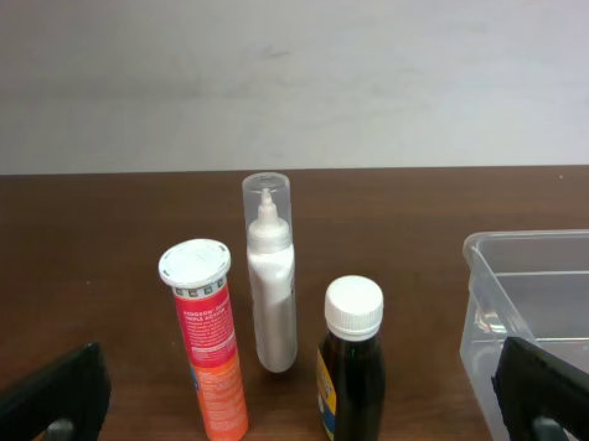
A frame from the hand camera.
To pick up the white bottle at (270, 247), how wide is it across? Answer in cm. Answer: approx. 2.8 centimeters
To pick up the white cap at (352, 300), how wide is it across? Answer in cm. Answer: approx. 2.8 centimeters
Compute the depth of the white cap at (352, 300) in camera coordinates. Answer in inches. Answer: approx. 7.9 inches
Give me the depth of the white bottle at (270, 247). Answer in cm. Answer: approx. 25.4 centimeters
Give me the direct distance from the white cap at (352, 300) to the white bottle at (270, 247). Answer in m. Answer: approx. 0.074 meters
